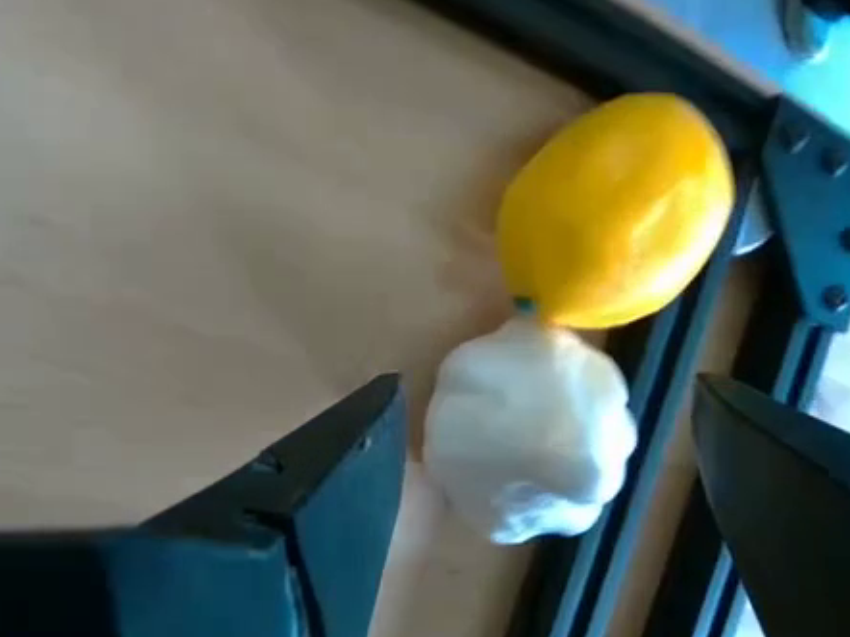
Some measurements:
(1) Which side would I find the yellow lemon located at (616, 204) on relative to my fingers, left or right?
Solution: right
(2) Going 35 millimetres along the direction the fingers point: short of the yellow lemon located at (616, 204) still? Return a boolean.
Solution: true
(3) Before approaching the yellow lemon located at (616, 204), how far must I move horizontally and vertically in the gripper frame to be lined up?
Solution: 19 millimetres to the right / 25 millimetres up
